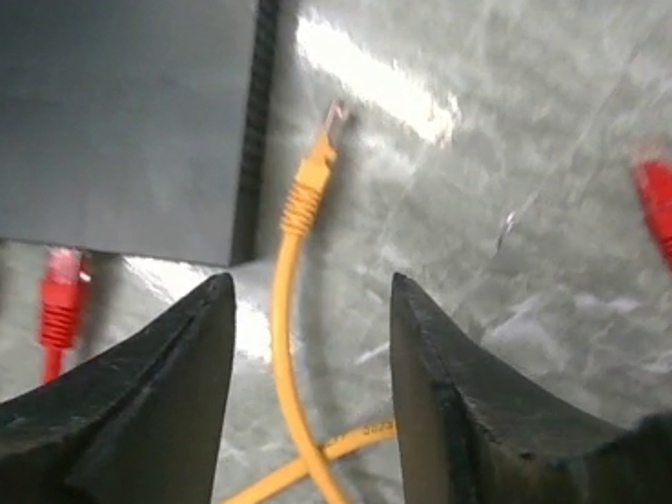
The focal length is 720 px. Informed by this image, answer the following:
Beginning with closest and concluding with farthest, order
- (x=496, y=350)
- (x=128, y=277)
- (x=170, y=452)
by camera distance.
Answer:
(x=170, y=452) < (x=496, y=350) < (x=128, y=277)

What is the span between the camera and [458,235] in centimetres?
22.4

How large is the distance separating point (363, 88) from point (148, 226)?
3.14 inches

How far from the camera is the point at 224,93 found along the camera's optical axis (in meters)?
0.209

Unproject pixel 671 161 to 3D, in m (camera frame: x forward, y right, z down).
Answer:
(0.212, 0.100, -0.027)

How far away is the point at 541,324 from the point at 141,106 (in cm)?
13.8

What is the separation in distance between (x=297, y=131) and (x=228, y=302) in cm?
10.2

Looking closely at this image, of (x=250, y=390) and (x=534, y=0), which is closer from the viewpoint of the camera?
(x=534, y=0)

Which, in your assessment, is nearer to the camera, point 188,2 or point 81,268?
point 188,2

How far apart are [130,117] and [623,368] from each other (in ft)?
0.546

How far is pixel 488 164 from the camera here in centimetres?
22.1

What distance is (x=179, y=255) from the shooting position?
214 mm

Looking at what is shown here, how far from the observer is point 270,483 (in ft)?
0.757

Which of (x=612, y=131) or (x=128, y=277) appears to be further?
(x=128, y=277)

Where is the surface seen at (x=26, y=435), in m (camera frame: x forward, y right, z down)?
(0.070, -0.030, 0.018)

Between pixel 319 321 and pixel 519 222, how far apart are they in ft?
0.230

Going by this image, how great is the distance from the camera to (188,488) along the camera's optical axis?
109 millimetres

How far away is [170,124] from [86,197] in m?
0.035

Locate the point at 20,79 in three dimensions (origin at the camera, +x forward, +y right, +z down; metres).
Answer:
(0.220, -0.098, -0.054)

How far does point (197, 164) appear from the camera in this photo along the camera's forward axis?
0.212m

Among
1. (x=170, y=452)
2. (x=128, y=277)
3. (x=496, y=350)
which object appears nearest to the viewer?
(x=170, y=452)

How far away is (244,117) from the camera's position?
0.208 metres

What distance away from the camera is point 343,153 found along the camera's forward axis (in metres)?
0.229
